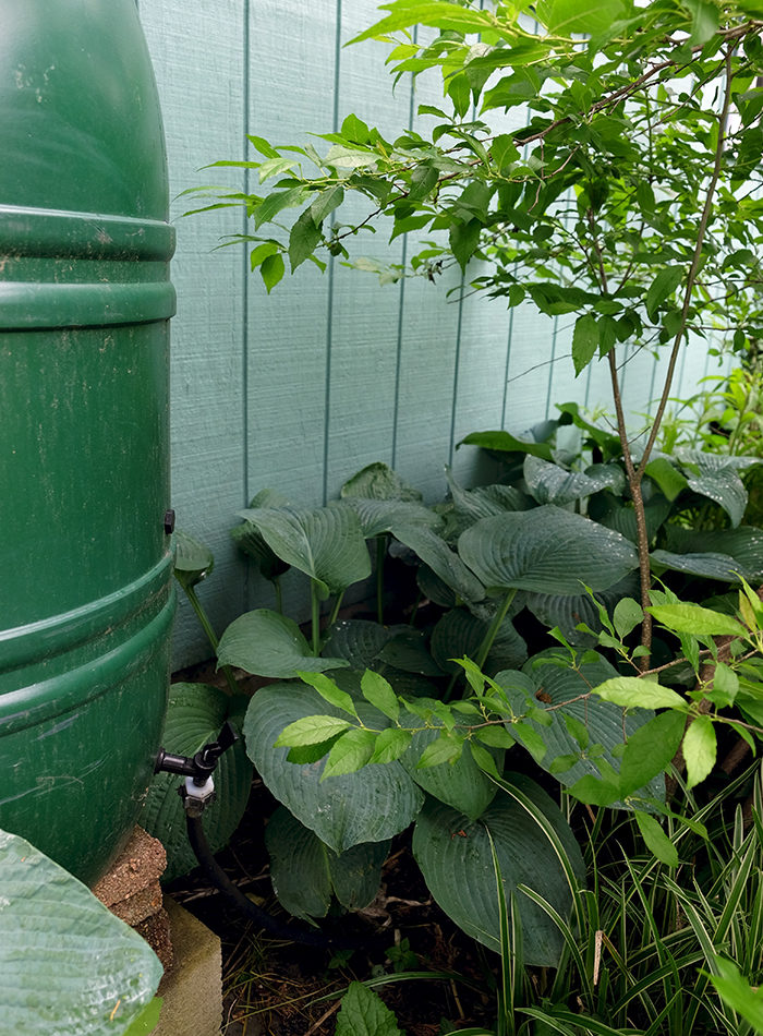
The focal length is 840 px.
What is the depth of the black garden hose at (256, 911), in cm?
125.2
